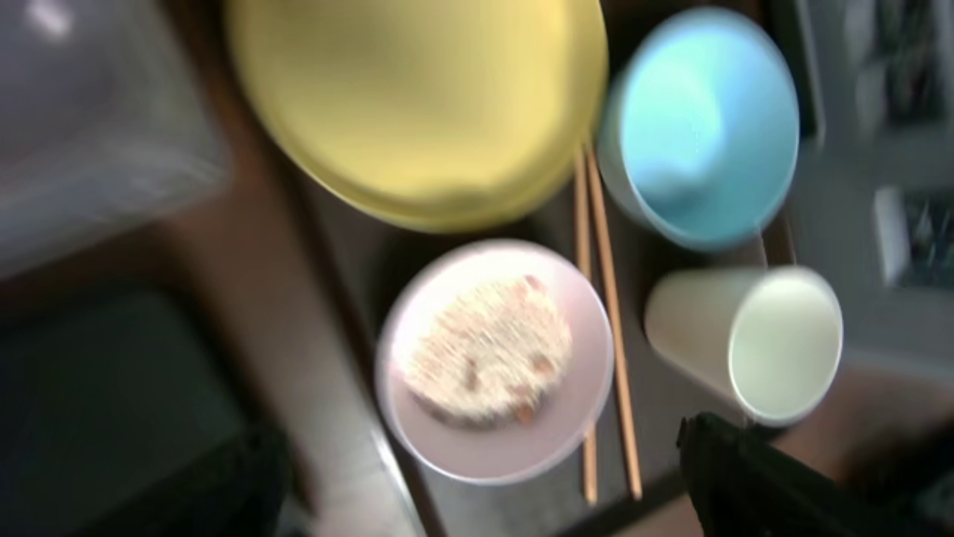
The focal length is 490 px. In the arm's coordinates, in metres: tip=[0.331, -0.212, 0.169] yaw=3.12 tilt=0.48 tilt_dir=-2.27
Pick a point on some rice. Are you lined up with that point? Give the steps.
Rice: pixel (485, 366)
Spot straight below the gripper: (375, 304)
Offset right in the image: about 0.062 m
Offset up in the image: about -0.038 m
Image right, in the arm's axes = (cos(yaw), sin(yaw)) = (cos(3.12), sin(3.12)) = (-1.000, 0.022)
Image up, in the arm's axes = (-sin(yaw), cos(yaw)) = (-0.022, -1.000)
Move = offset right * image right + offset up * image up = 0.062 * (-1.000, 0.022) + (-0.038) * (-0.022, -1.000) = (-0.061, 0.039) m
New position = tip + move = (0.331, -0.212) + (-0.061, 0.039) = (0.270, -0.173) m
Length of the move = sqrt((-0.061)^2 + 0.039^2) = 0.072 m
Lined up (within 0.02 m)? 0.072 >= 0.02, so no
